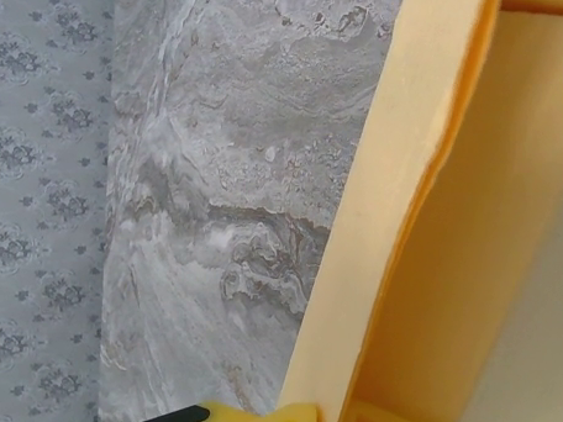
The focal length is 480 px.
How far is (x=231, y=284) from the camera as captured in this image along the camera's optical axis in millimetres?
342

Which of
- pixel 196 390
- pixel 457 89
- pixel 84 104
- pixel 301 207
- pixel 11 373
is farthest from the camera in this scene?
pixel 84 104

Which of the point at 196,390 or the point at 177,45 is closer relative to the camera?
the point at 196,390

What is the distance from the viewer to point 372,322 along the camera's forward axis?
2.79 inches

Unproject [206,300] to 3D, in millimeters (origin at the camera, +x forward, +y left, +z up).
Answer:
(371, 57, -69)

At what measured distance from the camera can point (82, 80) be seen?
0.666 metres

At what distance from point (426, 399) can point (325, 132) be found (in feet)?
0.663

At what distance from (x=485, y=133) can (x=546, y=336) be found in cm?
4.2

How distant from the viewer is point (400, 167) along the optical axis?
0.071 m

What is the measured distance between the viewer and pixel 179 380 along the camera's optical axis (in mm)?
401

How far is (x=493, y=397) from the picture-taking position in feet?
0.276

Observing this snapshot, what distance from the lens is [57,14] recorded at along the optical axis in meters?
0.655

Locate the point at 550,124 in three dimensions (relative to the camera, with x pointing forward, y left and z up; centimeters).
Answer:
(7.1, -4.1, 1.3)

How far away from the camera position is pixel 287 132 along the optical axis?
0.300 m

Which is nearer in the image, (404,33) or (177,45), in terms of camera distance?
(404,33)

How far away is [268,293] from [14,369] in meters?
0.454

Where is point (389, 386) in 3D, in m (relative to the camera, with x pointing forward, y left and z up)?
(0.084, -0.020, -0.032)

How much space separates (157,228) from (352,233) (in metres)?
0.401

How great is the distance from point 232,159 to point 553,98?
0.293 metres

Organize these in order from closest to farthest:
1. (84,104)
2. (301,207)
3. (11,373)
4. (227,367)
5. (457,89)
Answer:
1. (457,89)
2. (301,207)
3. (227,367)
4. (11,373)
5. (84,104)

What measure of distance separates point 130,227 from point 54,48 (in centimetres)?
28.8

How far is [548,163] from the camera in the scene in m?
0.071
